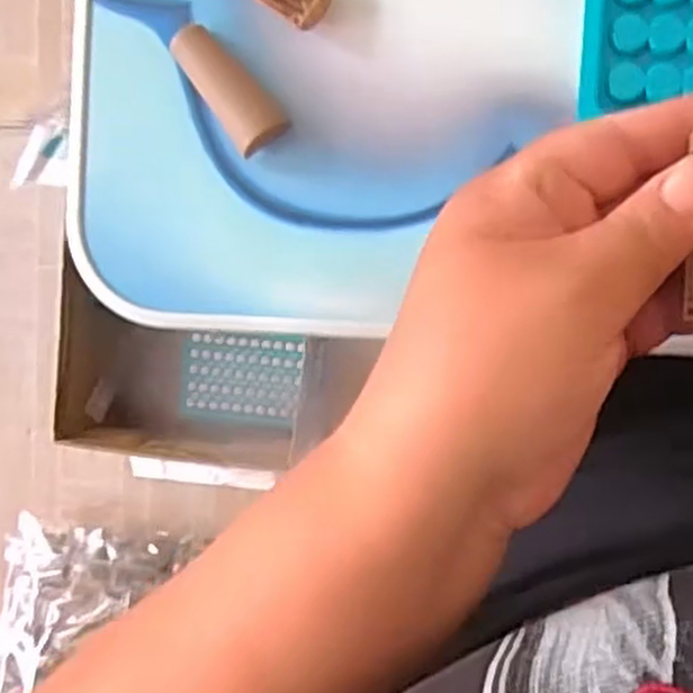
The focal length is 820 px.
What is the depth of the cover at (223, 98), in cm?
29.3
